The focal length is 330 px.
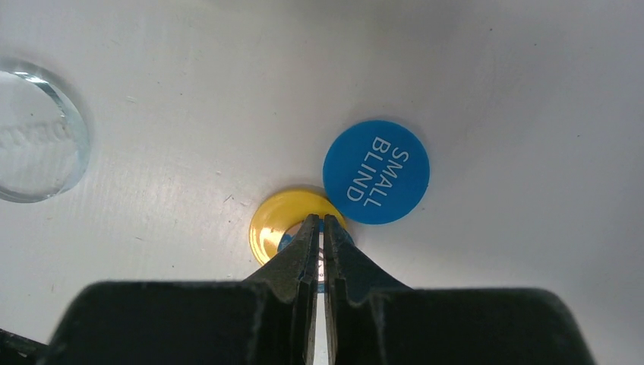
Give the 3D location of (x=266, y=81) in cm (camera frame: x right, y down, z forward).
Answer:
(-2.6, -4.6, 15.0)

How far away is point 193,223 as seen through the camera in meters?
0.170

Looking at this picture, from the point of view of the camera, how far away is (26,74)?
6.01 inches

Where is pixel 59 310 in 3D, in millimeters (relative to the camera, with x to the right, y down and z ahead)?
(-154, 74, 188)

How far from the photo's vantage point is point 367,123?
5.84 inches

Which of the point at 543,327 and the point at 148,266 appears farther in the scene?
the point at 148,266

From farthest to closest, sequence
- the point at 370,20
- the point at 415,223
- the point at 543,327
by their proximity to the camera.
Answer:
the point at 415,223 → the point at 370,20 → the point at 543,327

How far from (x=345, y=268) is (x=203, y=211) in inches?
4.20

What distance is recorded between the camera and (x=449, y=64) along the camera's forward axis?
0.145m

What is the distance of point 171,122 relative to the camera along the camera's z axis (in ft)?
0.514

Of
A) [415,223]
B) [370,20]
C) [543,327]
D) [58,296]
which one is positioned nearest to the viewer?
[543,327]

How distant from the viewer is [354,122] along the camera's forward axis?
15.3 centimetres

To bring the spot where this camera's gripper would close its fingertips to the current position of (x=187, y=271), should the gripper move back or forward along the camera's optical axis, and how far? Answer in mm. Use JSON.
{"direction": "forward", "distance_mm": 28}

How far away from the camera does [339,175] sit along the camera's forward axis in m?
0.155

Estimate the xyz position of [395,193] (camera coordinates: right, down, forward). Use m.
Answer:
(0.033, 0.005, 0.155)

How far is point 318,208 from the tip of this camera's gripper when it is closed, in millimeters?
11

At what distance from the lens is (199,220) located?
0.169 metres

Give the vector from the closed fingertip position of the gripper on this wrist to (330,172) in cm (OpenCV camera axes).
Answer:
(0.4, -2.2, 0.6)

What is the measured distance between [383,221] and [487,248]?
0.057 meters

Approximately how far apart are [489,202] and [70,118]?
0.208 m

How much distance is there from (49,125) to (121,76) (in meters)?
0.045

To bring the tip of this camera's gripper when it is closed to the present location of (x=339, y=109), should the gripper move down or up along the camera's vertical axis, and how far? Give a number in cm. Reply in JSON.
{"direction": "up", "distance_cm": 5.1}

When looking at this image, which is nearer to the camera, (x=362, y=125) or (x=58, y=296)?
(x=362, y=125)

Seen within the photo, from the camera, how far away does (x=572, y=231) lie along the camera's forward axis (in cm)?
16.2

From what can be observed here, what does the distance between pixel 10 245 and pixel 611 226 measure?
315 mm

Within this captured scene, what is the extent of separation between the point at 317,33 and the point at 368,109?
40mm

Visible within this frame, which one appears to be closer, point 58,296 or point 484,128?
point 484,128
